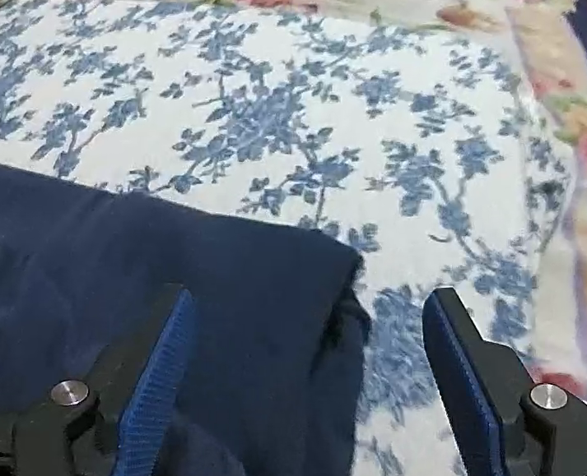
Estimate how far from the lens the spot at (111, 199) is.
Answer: 25.4 cm
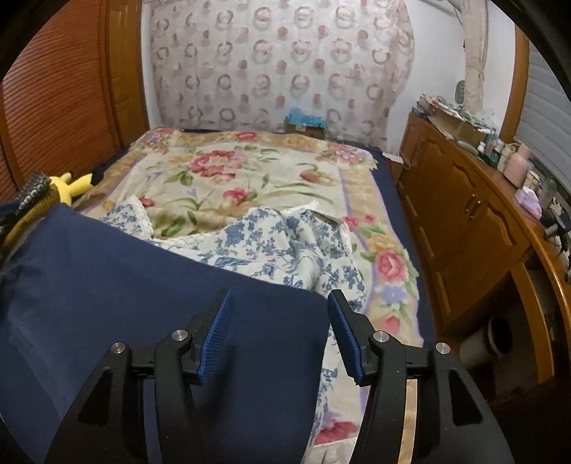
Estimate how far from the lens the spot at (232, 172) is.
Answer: 87.6 cm
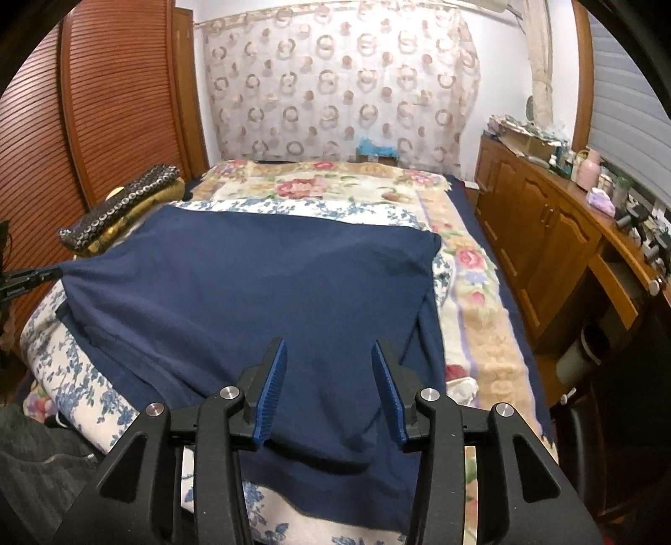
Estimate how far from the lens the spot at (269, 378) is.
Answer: 8.9 cm
